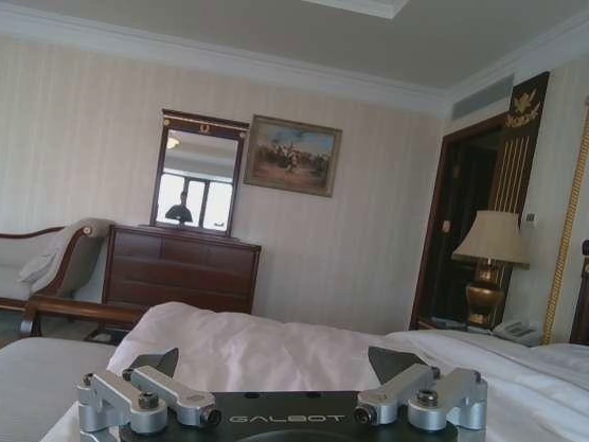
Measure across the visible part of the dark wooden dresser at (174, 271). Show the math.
Real span ≈ 113.0 cm
Endpoints: (107, 263), (254, 281)
Span in pixels = √((254 - 107)² + (281 - 263)²) = 148 px
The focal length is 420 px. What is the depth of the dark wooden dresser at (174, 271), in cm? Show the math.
Distance from the camera = focal length × real span / span in pixels = 420 × 113.0 / 148 = 320.7 cm
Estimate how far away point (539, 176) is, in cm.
261.0
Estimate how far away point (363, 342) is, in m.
1.59
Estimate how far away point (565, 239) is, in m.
2.33
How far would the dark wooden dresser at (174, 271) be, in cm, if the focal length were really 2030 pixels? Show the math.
Distance from the camera = focal length × real span / span in pixels = 2030 × 113.0 / 148 = 1549.9 cm
